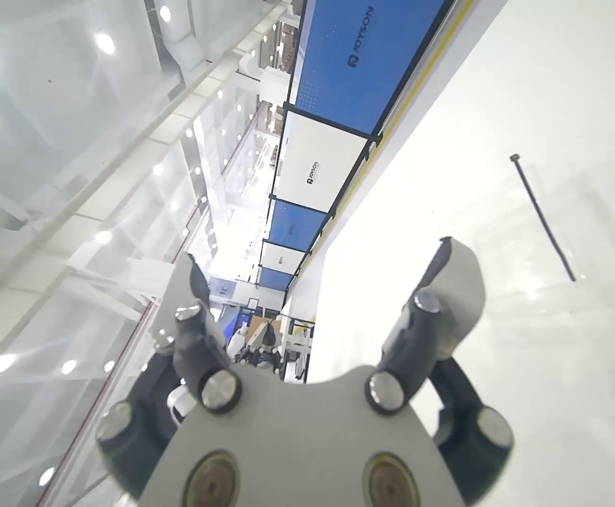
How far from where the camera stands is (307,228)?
3775 mm

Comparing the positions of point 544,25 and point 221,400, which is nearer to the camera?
point 221,400

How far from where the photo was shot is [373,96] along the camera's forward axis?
2.090 meters

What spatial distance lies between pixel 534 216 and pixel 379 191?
1.139 ft

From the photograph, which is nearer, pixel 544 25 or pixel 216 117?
pixel 544 25

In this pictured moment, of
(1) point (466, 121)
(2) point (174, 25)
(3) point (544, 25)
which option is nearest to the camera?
(3) point (544, 25)

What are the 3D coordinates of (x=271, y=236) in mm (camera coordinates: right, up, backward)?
(-745, 121, -4157)

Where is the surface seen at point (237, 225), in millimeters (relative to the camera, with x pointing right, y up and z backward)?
(-1991, 469, -5844)

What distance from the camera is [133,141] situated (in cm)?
376.8

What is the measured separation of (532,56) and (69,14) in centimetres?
484.9

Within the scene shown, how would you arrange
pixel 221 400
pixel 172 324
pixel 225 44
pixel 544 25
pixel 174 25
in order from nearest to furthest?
pixel 221 400, pixel 172 324, pixel 544 25, pixel 174 25, pixel 225 44

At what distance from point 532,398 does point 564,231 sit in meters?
0.126

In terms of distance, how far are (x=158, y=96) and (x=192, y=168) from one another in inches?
58.63

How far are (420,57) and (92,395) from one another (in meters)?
7.124

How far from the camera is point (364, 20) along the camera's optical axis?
1.667 m

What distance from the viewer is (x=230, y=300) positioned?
5039 millimetres

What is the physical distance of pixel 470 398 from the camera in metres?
0.068

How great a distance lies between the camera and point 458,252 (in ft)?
0.295

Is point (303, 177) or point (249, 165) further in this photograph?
point (249, 165)

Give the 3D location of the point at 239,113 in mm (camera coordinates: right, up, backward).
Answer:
(-1782, 3188, -5303)

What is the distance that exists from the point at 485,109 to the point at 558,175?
145 millimetres

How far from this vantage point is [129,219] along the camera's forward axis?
13.479ft

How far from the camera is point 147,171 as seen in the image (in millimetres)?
3722
